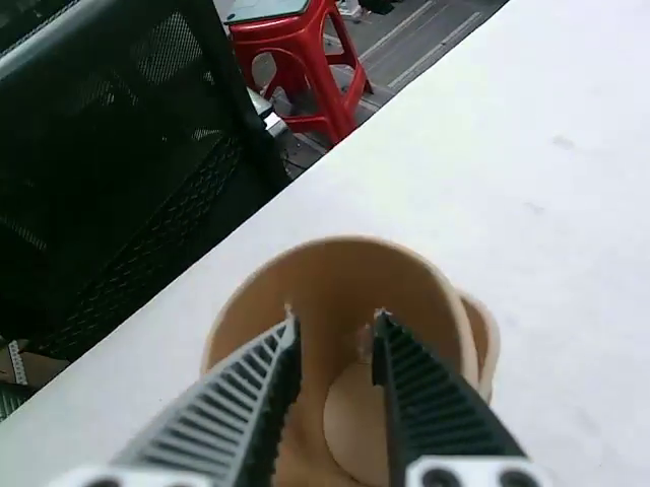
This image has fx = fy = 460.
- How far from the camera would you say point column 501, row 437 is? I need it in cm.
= 8.2
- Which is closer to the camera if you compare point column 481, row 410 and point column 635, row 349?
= point column 481, row 410
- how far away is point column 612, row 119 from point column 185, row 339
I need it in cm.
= 31.6
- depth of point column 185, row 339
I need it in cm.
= 31.5
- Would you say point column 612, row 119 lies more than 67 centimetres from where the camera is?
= No
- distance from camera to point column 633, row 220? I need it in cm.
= 26.5
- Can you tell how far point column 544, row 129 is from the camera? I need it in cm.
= 30.8
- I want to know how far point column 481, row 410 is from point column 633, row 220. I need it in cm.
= 23.6
